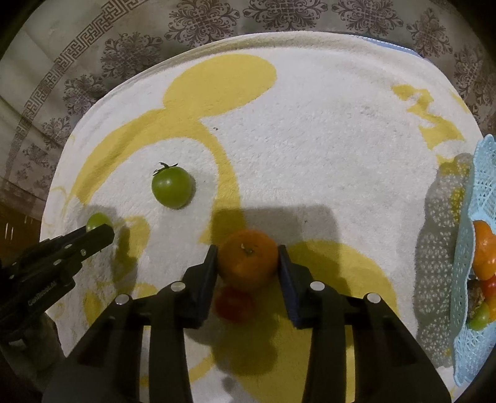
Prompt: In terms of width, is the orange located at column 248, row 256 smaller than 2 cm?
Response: No

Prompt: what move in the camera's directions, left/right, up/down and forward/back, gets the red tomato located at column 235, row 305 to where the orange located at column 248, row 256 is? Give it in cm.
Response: right 0.8, up 3.5, back 0.8

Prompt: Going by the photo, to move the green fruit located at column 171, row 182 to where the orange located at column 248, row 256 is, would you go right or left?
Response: right

